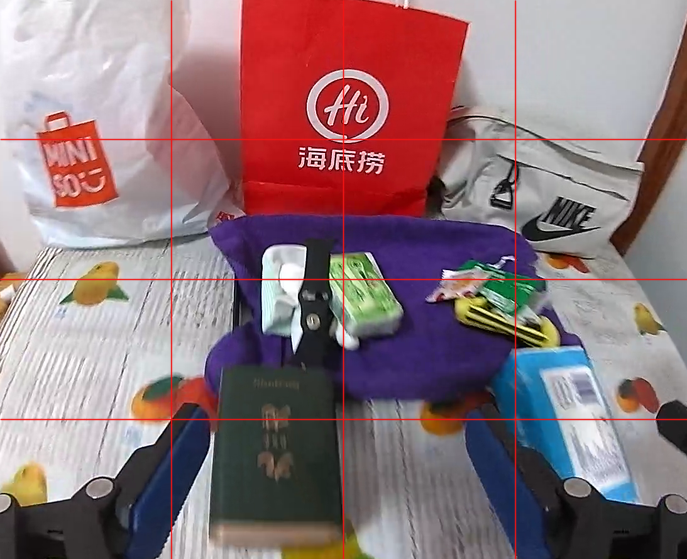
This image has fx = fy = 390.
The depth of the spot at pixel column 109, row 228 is 36 cm.
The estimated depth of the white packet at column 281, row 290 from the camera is 32 cm.
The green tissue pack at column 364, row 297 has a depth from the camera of 31 cm.
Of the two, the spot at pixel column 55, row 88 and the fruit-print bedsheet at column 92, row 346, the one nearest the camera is the spot at pixel column 55, row 88.
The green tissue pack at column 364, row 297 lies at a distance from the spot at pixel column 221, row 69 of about 36 cm.
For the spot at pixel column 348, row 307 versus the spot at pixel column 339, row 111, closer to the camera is the spot at pixel column 348, row 307.
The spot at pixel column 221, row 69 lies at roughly 43 cm from the camera.
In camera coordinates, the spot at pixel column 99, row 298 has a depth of 35 cm.
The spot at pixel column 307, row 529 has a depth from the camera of 18 cm.
